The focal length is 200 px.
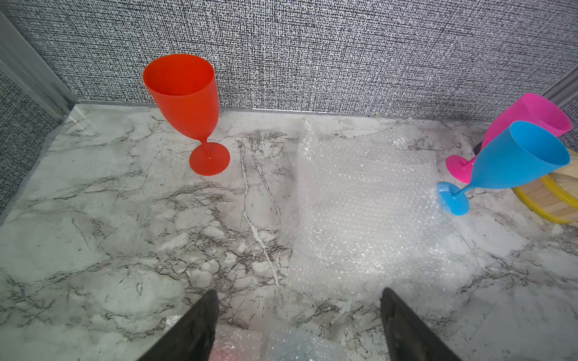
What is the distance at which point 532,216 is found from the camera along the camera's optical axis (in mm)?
432

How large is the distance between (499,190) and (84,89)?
3.023 feet

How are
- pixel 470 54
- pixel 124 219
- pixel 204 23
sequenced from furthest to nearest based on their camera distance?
pixel 470 54, pixel 204 23, pixel 124 219

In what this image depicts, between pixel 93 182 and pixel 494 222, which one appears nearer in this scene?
pixel 93 182

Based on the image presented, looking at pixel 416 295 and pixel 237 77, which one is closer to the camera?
pixel 416 295

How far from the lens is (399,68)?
46.1 centimetres

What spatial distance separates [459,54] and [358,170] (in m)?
0.333

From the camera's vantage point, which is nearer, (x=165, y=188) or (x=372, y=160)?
(x=165, y=188)

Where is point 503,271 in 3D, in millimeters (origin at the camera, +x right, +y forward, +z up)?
(376, 364, -148)

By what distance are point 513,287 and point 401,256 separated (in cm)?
20.4

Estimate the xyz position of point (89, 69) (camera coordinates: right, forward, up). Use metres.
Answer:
(-0.407, 0.399, 0.211)

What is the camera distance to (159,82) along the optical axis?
264mm

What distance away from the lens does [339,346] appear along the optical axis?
27.9cm

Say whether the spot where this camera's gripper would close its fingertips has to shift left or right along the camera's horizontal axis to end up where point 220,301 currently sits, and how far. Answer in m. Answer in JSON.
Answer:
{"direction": "left", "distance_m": 0.107}

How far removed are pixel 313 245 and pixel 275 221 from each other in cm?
7.5

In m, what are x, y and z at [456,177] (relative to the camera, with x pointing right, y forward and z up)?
(0.360, 0.454, 0.014)

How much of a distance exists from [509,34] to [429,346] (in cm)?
63.3

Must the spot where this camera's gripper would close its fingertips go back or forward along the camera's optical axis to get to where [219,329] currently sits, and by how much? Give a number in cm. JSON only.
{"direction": "forward", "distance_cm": 17.0}

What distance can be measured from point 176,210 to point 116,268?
0.104 meters

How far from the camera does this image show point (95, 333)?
0.828 ft

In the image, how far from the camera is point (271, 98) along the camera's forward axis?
486 mm

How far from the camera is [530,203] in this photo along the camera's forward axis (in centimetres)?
43.7

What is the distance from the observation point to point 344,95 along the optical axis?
50.1 centimetres

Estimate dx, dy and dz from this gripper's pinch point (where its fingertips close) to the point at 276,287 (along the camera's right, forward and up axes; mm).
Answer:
(-29, 208, -95)

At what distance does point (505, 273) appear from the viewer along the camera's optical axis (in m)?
0.362

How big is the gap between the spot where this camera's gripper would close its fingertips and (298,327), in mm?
233

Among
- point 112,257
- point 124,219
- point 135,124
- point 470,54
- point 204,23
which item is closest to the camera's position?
point 112,257
